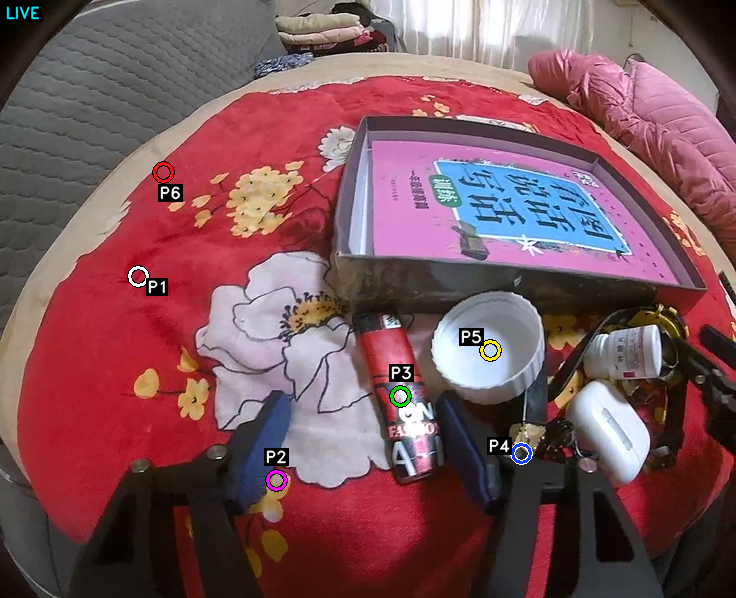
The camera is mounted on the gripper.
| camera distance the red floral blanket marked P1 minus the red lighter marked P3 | 48 mm |
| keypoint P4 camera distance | 69 mm |
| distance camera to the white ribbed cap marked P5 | 111 mm |
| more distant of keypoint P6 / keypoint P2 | keypoint P6 |
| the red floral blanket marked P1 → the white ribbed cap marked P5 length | 234 mm |
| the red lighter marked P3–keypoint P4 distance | 55 mm |
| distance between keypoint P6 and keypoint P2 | 367 mm |
